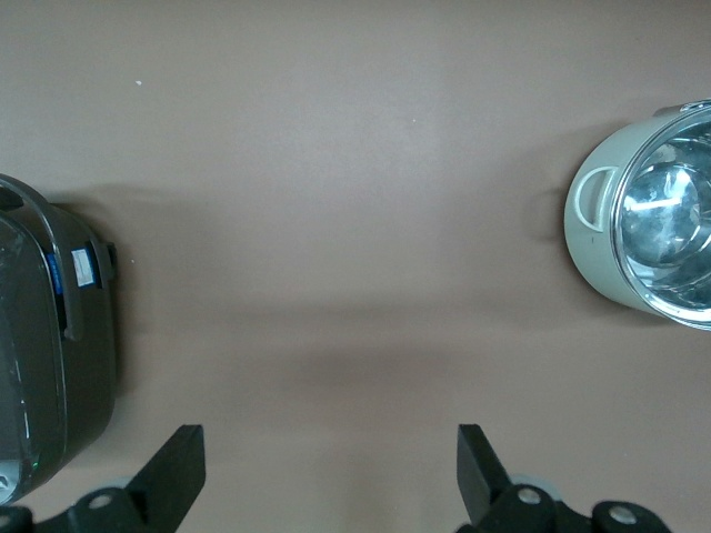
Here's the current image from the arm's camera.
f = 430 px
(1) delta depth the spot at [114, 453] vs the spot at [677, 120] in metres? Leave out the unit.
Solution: 0.210
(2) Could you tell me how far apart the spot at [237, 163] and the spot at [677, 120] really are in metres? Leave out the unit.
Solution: 0.521
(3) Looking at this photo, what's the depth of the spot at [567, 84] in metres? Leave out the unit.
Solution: 0.564
